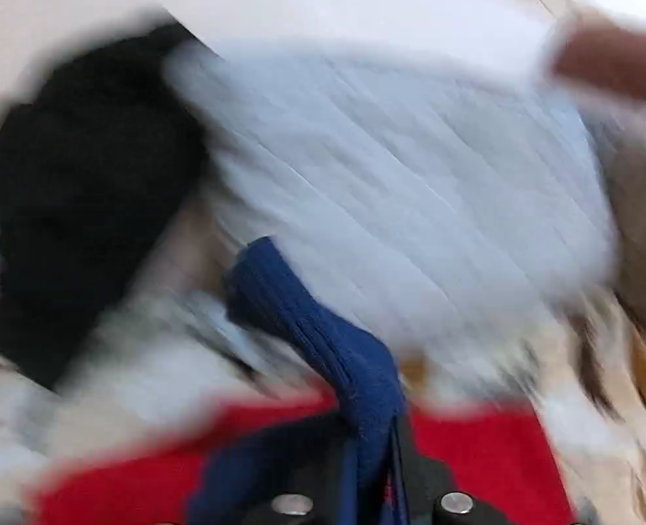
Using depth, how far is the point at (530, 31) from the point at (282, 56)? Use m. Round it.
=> 0.63 meters
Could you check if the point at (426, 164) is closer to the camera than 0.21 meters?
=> no
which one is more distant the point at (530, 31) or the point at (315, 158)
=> the point at (530, 31)
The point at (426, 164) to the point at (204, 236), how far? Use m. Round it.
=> 0.26 meters
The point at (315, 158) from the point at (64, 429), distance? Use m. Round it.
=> 0.34 meters
